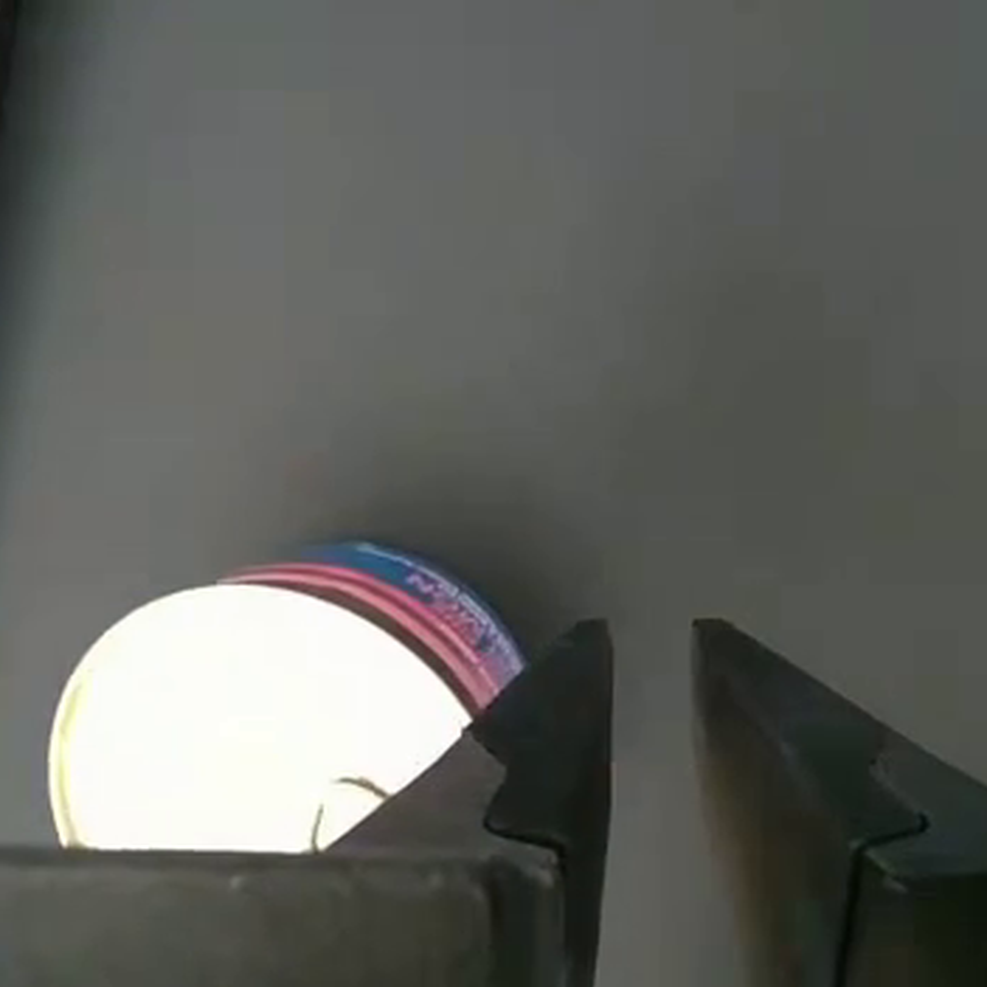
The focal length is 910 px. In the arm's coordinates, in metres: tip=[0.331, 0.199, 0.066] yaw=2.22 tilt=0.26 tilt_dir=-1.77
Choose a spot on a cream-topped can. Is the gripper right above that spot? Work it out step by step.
Cream-topped can: at (262, 735)
Spot straight below the gripper: (676, 558)
Error right in the picture ≈ -0.067 m
Error up in the picture ≈ -0.025 m
Picture right, in the arm's axes = (cos(yaw), sin(yaw)) = (cos(2.22), sin(2.22)) = (-0.605, 0.797)
Picture up, in the arm's axes = (-sin(yaw), cos(yaw)) = (-0.797, -0.605)
Move = error right × picture right + error up × picture up = -0.067 × (-0.605, 0.797) + (-0.025) × (-0.797, -0.605) = (0.060, -0.038) m
New position = tip + move = (0.331, 0.199) + (0.060, -0.038) = (0.391, 0.161) m
Distance to move = √(0.060² + (-0.038)²) = 0.071 m
Lined up (within 0.02 m)? 0.071 ≥ 0.02, so no
